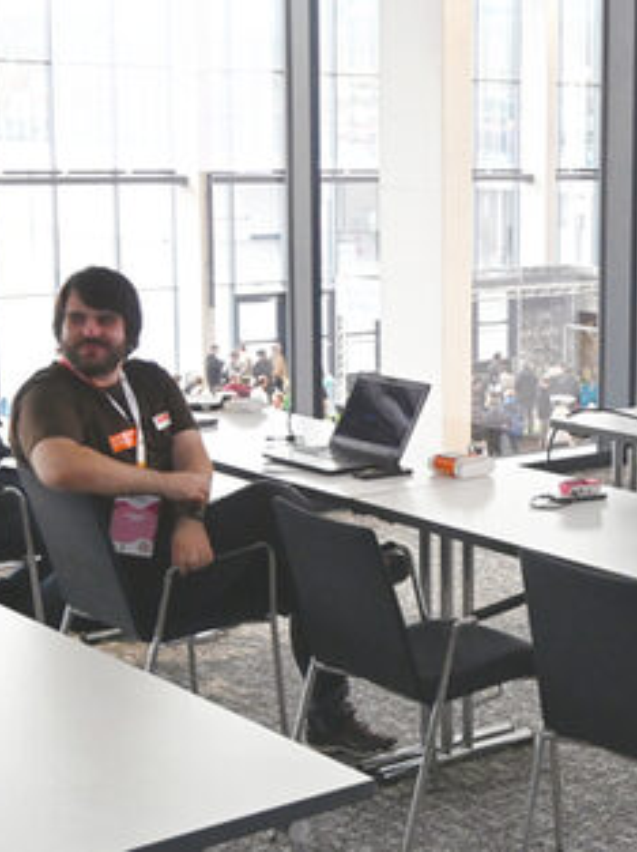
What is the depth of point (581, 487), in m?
4.469
